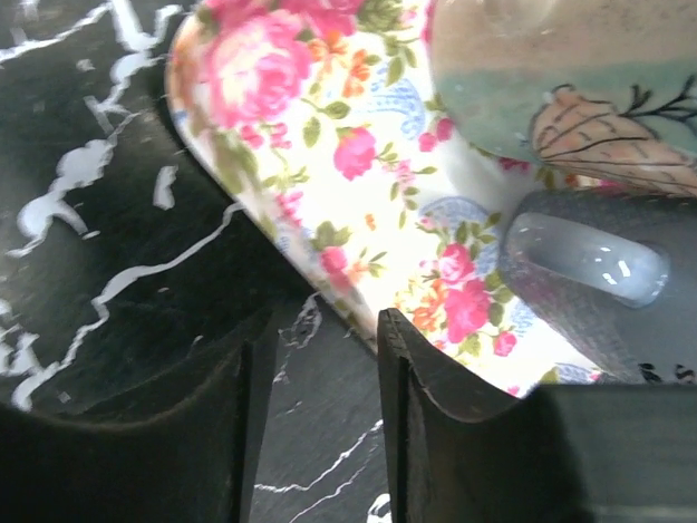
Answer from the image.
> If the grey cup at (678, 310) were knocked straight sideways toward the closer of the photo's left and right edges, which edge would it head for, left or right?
right
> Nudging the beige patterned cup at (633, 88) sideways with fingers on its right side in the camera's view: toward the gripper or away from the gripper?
toward the gripper
